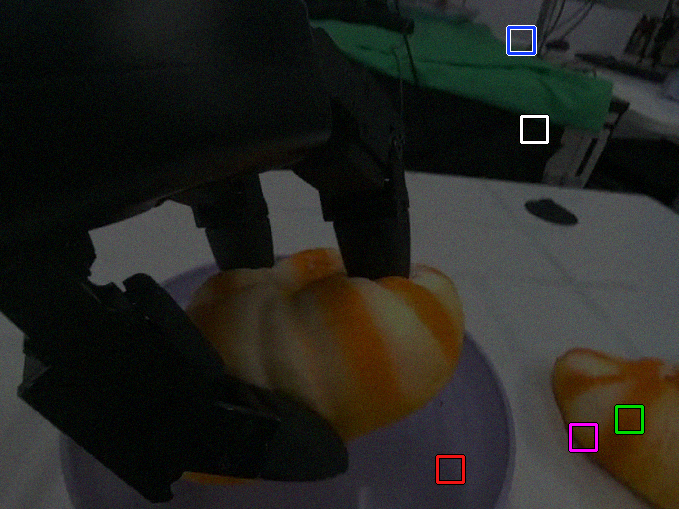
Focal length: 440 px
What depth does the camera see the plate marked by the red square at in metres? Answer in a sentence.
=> Relative to the camera, the plate marked by the red square sits at a depth of 0.194 m.
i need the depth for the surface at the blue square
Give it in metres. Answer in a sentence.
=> Looking through the camera, the surface at the blue square is about 1.647 m away.
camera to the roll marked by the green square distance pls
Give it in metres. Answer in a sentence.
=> As far as I can tell, the roll marked by the green square is 0.198 m from the camera.
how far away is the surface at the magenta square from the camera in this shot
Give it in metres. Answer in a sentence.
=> From the lens, the surface at the magenta square is about 0.214 m away.
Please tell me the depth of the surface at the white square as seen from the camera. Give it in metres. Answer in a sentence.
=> The camera sees the surface at the white square at a depth of 0.701 m.
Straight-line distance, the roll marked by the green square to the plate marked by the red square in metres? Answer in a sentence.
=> The direct distance between the roll marked by the green square and the plate marked by the red square works out to 0.086 m.
